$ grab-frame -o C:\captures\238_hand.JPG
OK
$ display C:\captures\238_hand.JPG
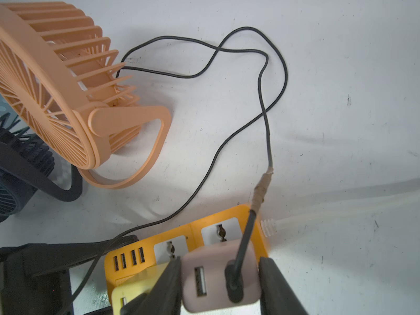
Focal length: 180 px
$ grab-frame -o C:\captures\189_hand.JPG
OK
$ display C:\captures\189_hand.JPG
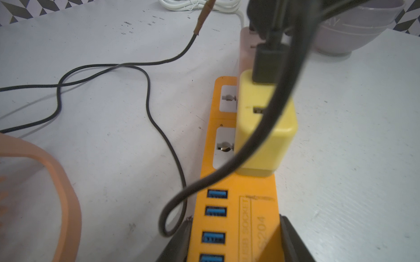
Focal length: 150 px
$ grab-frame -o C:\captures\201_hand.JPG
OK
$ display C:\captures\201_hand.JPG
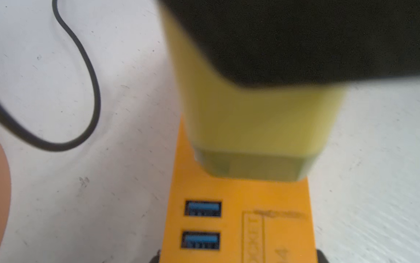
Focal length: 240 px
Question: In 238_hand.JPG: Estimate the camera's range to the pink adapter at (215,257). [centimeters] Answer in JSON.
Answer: {"result_cm": 7.7}

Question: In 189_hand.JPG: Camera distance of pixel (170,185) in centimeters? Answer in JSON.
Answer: {"result_cm": 12.6}

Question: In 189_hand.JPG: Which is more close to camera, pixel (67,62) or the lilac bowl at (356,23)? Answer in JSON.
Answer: {"result": "lilac bowl at (356,23)"}

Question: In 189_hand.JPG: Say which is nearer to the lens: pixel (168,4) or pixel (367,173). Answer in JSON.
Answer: {"result": "pixel (367,173)"}

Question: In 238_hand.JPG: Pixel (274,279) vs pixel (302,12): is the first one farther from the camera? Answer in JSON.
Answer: {"result": false}

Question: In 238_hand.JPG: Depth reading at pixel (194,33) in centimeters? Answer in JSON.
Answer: {"result_cm": 24.7}

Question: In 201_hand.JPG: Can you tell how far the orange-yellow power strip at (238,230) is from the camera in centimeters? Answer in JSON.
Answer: {"result_cm": 8.0}

